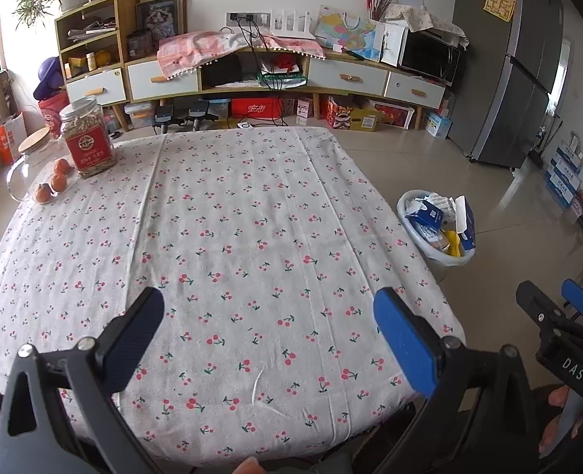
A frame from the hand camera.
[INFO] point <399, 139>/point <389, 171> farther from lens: point <399, 139>
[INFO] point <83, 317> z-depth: 214 mm
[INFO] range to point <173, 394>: 191 mm
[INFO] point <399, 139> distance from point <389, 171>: 435 mm
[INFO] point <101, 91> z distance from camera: 824 mm
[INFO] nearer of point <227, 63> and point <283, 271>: point <283, 271>
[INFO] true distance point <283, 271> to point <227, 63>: 1199 mm
